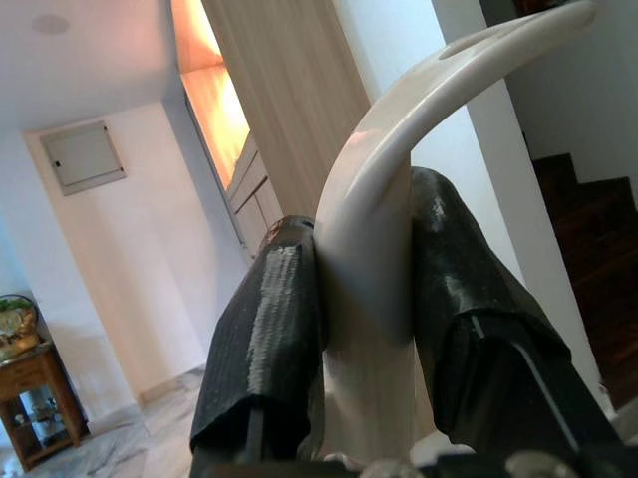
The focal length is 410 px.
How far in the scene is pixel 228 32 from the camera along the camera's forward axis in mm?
1251

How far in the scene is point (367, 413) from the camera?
9.1 cm

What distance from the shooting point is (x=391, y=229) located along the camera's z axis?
69mm

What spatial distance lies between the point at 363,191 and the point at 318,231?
14 mm

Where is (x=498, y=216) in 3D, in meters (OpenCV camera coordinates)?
(0.455, -0.044, 1.008)

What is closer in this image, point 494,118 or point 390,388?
point 390,388

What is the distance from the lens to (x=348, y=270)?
7.3cm

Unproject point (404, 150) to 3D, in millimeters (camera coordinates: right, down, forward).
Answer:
(14, -13, 64)

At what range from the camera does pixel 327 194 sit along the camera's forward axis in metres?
0.078

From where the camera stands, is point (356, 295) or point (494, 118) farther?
point (494, 118)

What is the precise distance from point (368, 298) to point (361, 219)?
0.016 metres

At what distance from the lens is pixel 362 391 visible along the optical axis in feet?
0.289

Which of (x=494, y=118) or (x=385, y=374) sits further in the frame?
(x=494, y=118)

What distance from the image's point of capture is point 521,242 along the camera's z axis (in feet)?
3.212

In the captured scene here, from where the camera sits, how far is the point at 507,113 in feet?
3.175

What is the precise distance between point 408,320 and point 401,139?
35 mm

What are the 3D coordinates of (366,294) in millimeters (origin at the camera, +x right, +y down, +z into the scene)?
(9, 11, 74)

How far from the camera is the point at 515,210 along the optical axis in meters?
0.969
